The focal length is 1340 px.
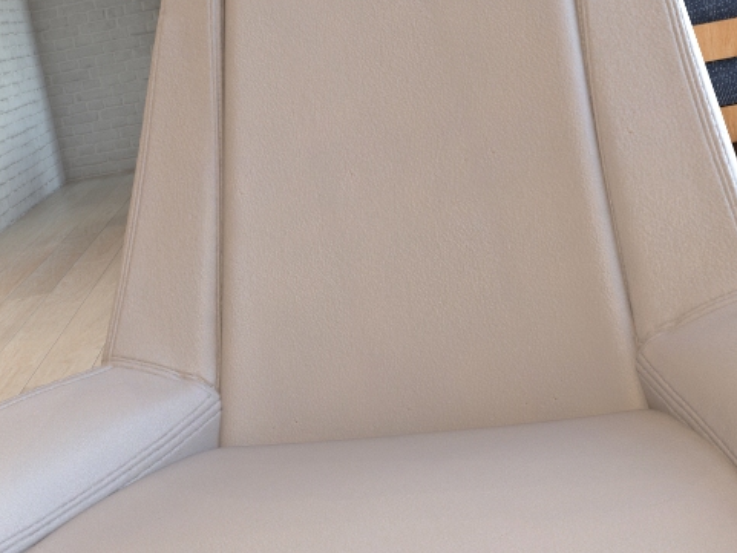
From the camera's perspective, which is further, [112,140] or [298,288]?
[112,140]

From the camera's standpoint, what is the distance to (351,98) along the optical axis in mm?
1377

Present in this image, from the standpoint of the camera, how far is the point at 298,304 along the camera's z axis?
137cm

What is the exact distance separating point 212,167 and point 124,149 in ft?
27.2

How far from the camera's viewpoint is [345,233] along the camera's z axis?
1363 mm

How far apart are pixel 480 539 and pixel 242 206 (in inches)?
21.1

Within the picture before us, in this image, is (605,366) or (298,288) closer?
(605,366)

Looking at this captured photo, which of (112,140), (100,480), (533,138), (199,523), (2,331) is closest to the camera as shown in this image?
(199,523)

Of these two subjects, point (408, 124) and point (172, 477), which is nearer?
point (172, 477)

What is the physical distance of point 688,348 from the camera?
1196 mm

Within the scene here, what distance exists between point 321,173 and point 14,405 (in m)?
0.39

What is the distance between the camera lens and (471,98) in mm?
1342

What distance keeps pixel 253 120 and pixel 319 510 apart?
1.56 feet

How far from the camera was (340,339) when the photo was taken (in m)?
1.36

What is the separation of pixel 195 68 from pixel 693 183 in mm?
518

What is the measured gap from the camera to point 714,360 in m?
1.15

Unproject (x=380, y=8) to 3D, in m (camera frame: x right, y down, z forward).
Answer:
(0.01, -0.27, 1.38)

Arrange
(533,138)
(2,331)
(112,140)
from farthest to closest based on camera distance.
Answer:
(112,140)
(2,331)
(533,138)

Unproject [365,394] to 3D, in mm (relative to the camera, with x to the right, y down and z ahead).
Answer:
(-3, 120, 1354)

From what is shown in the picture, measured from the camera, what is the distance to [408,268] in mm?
1346

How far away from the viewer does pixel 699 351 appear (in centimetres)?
118

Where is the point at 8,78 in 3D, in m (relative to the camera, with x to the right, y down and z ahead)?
(-2.19, -1.20, 8.10)

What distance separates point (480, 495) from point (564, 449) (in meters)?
0.13
